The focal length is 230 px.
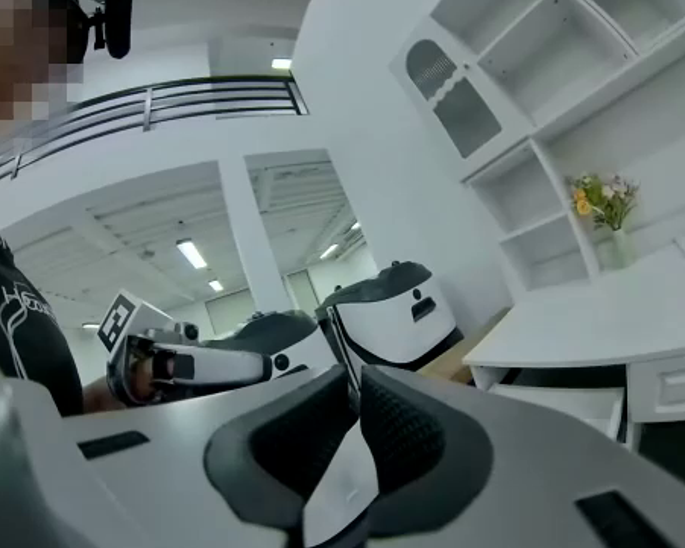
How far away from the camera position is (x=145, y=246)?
8.601 feet

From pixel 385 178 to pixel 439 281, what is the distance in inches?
32.13

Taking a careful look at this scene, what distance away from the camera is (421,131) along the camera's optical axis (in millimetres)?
1123

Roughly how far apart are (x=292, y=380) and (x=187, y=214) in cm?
312.6

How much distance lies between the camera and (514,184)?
786mm

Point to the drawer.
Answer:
(564,403)

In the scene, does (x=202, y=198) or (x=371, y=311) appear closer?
(x=371, y=311)

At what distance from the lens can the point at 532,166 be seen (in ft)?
2.264

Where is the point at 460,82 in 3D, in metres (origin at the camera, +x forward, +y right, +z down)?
(0.604, 0.430, -0.689)

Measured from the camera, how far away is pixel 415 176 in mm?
1288

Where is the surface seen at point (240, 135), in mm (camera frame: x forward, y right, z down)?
(1700, -905, -1188)

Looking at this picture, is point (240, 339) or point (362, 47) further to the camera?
point (362, 47)

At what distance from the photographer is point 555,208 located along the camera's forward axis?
2.201 feet

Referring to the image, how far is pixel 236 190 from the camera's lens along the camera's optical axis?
1.612m

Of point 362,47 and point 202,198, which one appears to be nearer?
point 362,47

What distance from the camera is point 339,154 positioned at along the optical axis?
193.0cm

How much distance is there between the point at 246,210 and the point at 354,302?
1.124 metres

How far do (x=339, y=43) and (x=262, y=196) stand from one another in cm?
182.9
